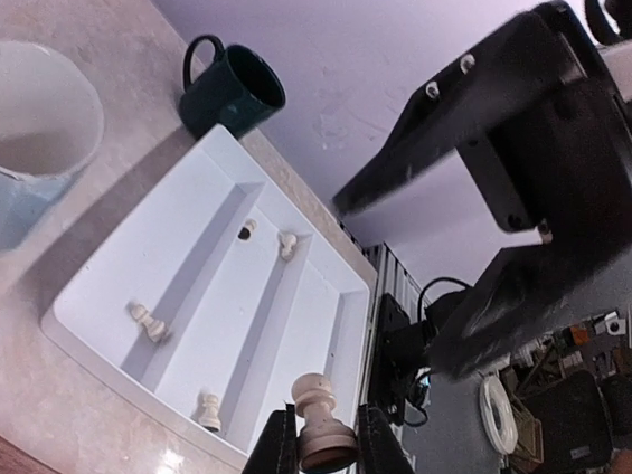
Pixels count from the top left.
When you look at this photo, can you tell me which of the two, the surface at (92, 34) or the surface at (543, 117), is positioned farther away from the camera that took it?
surface at (92, 34)

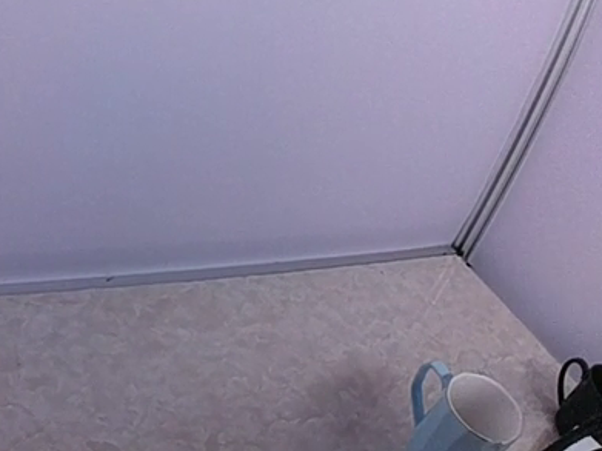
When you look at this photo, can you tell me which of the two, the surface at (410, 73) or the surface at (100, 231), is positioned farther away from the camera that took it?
surface at (410, 73)

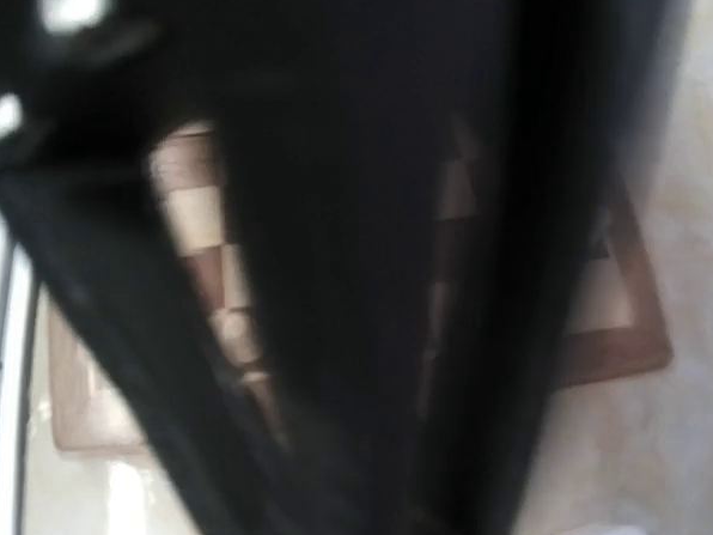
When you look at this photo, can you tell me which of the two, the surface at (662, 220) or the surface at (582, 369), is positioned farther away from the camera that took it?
surface at (662, 220)

